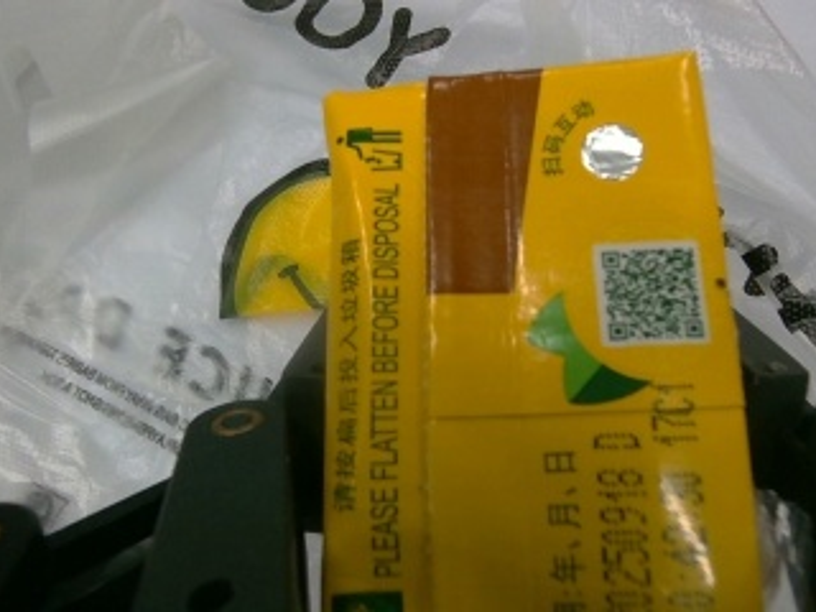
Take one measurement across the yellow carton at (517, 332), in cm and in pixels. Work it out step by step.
Physical size: about 5.0 cm
Edges: (330, 332), (735, 332)
Size in pixels = 735 - 330 = 405 px
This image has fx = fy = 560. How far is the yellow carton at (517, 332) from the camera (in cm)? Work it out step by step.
Distance = focal length * physical size / size in pixels = 560 * 5.0 / 405 = 6.9 cm
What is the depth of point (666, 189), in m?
0.08
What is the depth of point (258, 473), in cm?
6.2
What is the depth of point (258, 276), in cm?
16.8
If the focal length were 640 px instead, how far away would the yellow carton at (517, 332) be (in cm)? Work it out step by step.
Distance = focal length * physical size / size in pixels = 640 * 5.0 / 405 = 7.9 cm
